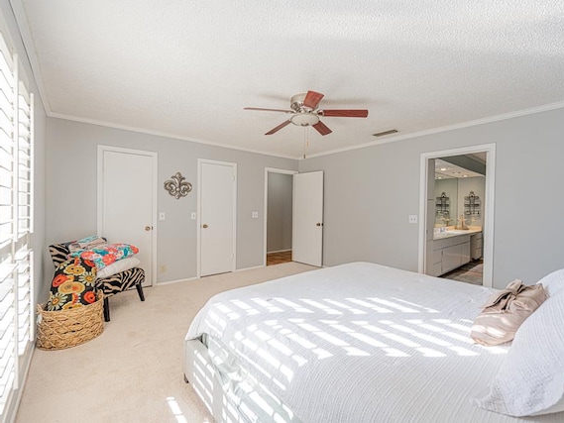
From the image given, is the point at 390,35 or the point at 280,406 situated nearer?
the point at 280,406

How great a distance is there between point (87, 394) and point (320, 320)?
1.65 meters

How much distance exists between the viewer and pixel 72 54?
2.10 meters

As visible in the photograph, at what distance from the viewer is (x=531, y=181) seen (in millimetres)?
2951

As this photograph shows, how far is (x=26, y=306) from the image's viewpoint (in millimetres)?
1946

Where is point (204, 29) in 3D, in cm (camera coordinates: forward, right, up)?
(176, -49, 116)

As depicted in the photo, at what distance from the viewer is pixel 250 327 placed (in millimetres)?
1463

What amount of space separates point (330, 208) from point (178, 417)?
4.13 m

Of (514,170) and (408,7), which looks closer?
(408,7)

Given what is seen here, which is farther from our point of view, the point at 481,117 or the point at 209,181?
the point at 209,181

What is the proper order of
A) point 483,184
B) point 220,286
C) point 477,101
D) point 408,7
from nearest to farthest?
point 408,7 → point 477,101 → point 220,286 → point 483,184

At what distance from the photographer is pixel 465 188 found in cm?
675

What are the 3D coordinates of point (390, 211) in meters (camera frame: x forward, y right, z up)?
(4.30, 1.73, 0.00)

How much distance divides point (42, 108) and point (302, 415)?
3.66 metres

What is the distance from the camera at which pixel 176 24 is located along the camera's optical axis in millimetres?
1720

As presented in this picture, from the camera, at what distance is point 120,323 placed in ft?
9.50

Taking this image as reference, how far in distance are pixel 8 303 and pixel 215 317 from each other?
1038 millimetres

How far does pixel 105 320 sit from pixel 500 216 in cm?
460

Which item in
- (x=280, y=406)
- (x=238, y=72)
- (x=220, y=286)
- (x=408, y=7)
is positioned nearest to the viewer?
(x=280, y=406)

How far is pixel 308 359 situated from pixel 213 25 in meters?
1.95

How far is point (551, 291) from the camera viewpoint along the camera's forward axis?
1388 mm

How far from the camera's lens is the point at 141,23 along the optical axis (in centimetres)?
172

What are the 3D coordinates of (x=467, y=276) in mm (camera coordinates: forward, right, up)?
(4743, 3295, -1162)
